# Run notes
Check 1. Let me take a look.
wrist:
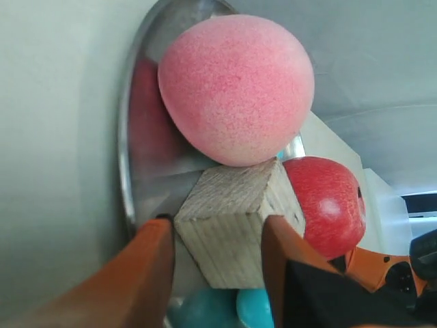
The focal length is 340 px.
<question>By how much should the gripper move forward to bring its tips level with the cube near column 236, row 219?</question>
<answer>~2.9 centimeters</answer>
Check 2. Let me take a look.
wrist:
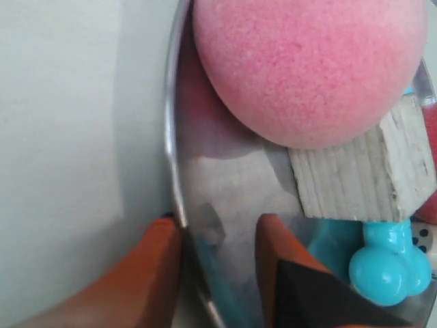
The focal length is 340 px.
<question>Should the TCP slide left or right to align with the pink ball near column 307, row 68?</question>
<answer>Right</answer>
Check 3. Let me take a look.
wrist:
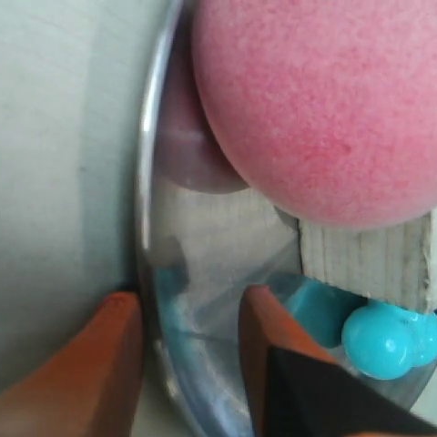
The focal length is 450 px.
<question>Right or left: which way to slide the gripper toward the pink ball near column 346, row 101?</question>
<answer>Right</answer>
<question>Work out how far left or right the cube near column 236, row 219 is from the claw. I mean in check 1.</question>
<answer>0.7 centimeters to the right</answer>
